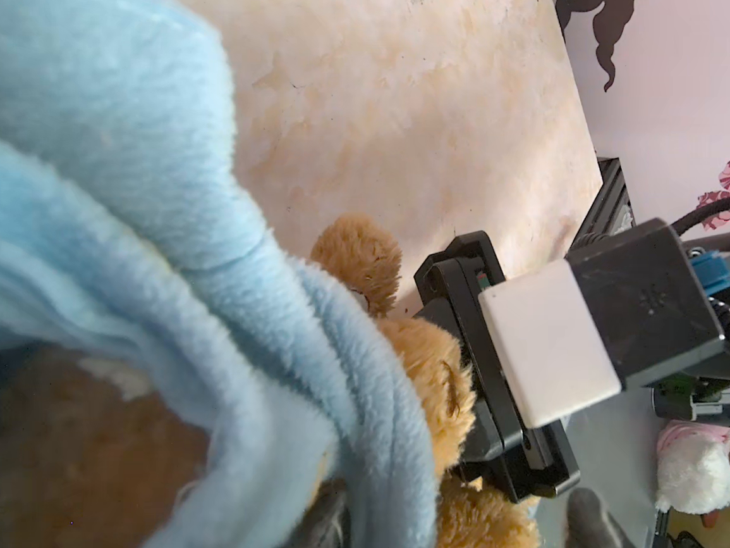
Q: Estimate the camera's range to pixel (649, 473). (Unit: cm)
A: 61.1
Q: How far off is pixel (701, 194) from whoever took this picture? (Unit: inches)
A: 21.6
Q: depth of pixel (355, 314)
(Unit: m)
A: 0.097
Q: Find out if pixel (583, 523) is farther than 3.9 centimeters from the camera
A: yes
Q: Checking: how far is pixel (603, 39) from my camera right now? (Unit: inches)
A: 21.0
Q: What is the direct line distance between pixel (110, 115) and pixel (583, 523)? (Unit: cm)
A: 10.5
